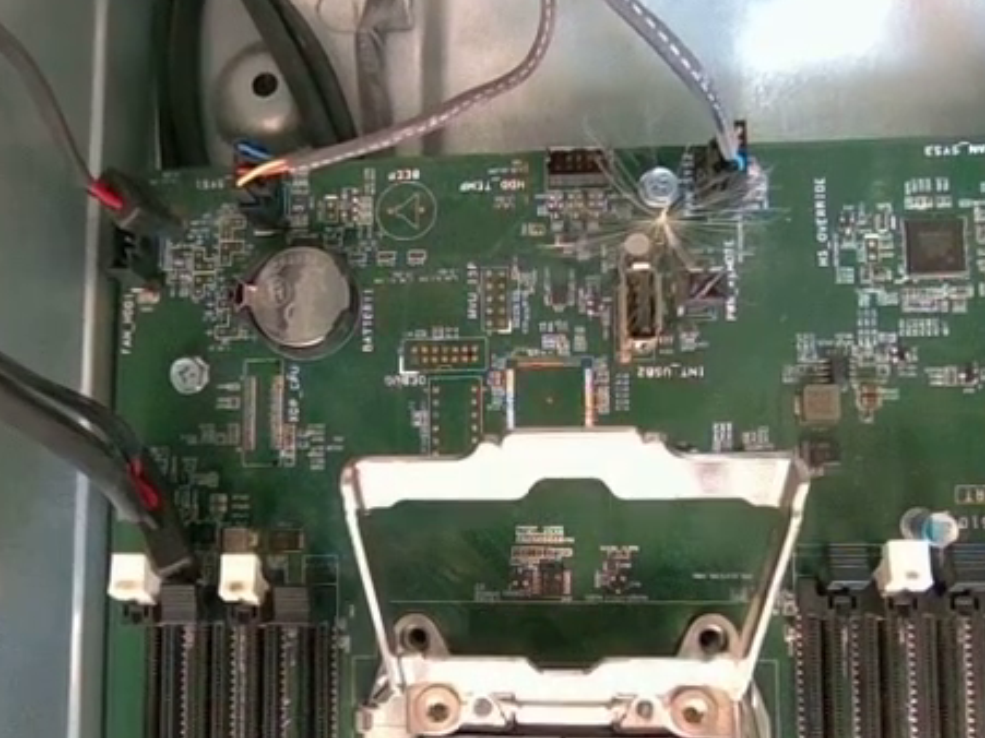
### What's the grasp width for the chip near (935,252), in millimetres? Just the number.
11

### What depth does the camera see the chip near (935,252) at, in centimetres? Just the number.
16.5

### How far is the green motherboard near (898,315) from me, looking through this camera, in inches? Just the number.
6.5

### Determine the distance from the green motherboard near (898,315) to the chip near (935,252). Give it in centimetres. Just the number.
1.4

